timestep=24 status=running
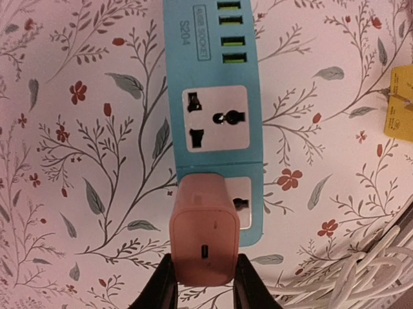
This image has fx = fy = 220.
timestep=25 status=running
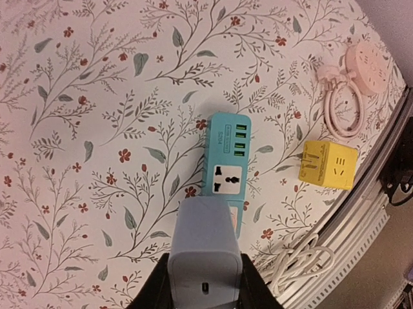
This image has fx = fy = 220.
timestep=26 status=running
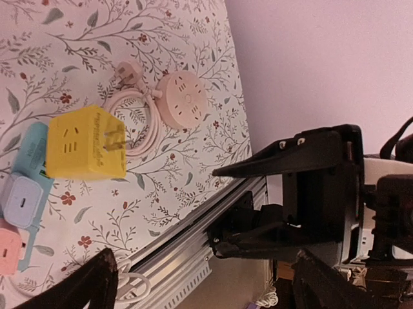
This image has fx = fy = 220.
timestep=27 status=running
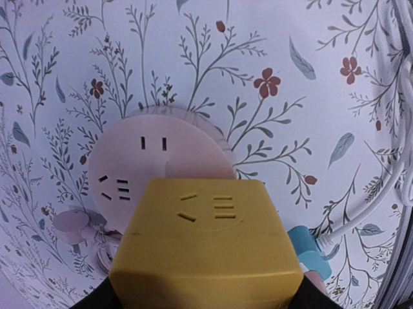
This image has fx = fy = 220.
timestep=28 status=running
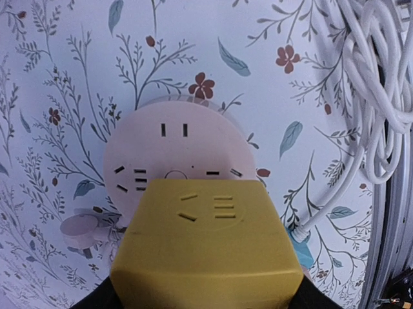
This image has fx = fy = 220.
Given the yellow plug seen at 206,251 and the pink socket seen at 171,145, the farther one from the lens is the pink socket.
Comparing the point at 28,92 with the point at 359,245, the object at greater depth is the point at 359,245.
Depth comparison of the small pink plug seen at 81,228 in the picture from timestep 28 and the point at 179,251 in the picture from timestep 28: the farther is the small pink plug seen at 81,228 in the picture from timestep 28.
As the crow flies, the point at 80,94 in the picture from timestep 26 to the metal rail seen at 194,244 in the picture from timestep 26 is 343 mm.
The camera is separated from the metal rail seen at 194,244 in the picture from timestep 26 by 416 mm.
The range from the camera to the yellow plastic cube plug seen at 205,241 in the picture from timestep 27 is 65 mm.
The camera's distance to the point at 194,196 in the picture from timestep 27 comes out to 92 mm.
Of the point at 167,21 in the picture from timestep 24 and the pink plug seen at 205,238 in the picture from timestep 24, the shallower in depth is the pink plug seen at 205,238 in the picture from timestep 24.
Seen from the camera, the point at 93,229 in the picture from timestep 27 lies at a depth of 164 mm.
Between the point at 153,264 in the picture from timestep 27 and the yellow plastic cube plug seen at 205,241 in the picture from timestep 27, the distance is 18 mm.
